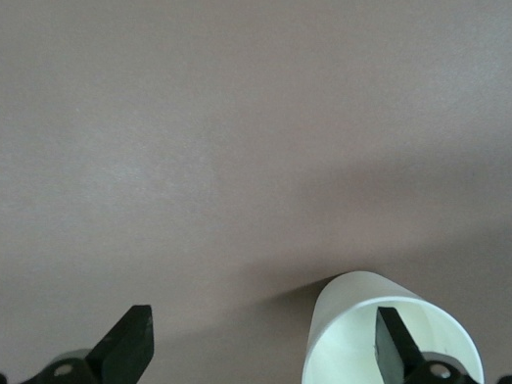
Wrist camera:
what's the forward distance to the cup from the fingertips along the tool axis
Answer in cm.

7.5 centimeters

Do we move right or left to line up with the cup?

Right

